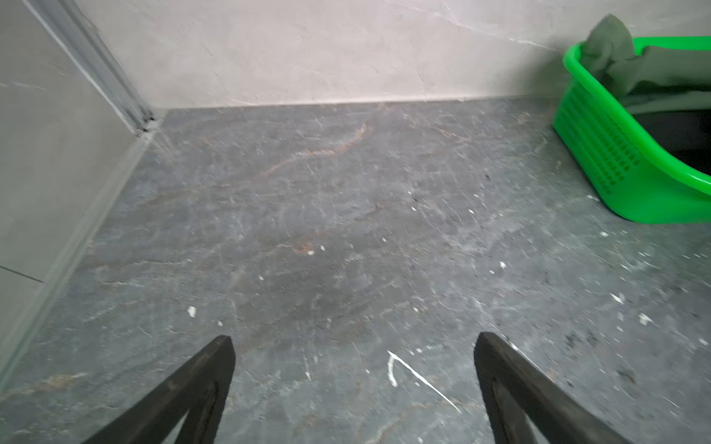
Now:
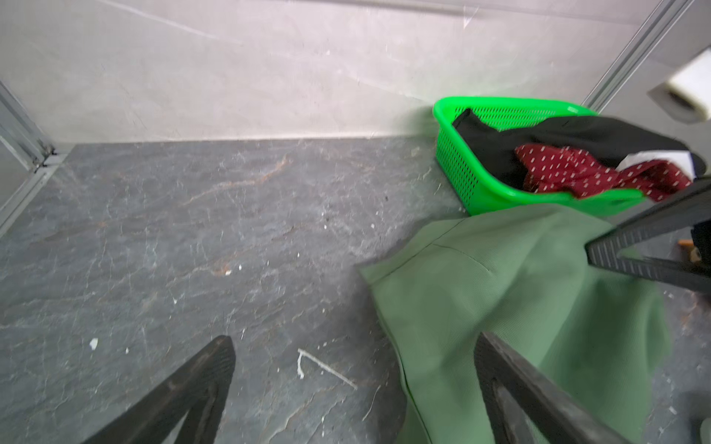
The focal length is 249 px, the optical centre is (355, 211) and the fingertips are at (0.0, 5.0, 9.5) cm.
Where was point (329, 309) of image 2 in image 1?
[423, 308]
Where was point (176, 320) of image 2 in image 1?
[263, 298]
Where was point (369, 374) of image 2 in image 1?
[474, 396]
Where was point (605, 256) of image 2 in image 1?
out of view
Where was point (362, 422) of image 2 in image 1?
out of view
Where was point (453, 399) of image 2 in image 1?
out of view
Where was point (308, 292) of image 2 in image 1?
[397, 285]
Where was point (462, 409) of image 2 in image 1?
out of view
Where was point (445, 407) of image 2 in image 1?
out of view
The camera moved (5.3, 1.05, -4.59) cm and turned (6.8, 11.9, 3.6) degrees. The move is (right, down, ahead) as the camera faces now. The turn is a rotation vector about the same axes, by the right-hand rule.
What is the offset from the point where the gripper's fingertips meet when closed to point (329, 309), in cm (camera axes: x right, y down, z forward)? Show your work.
Match in image 1: (423, 308)
Lens distortion: small
Corrected for the turn = (423, 308) rotated by (-6.8, -11.9, -3.6) degrees = (379, 336)
Disparity in x = 379 - 329 = 50 px
Pixels from centre = 379 - 355 = 24 px
Depth = (focal length * move right - pixels from centre * move ahead) / disparity = (249 * 5.3 - 24 * (-4.59)) / 50 = (1319.7 - (-110.16)) / 50 = 1429.86 / 50 = 28.6 cm
Right of the camera: about -2.9 cm
Down from the camera: about 10.5 cm
Offset = (right, down, depth) - fingertips = (-2.9, 10.5, 28.6) - (0.0, 5.0, 9.5) = (-2.9, 5.5, 19.1) cm
Would the fingertips close on that exact spot? no
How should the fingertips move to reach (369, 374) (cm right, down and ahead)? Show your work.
Match in image 1: (474, 396)
Lens distortion: small
Corrected for the turn = (474, 396) rotated by (-6.8, -11.9, -3.6) degrees = (436, 422)
Disparity in x = 436 - 369 = 67 px
Pixels from centre = 436 - 355 = 81 px
Depth = (focal length * move right - pixels from centre * move ahead) / disparity = (249 * 5.3 - 81 * (-4.59)) / 67 = (1319.7 - (-371.79)) / 67 = 1691.49 / 67 = 25.2 cm
Right of the camera: about 1.4 cm
Down from the camera: about 15.4 cm
Offset = (right, down, depth) - fingertips = (1.4, 15.4, 25.2) - (0.0, 5.0, 9.5) = (1.4, 10.4, 15.7) cm
Would the fingertips close on that exact spot? no
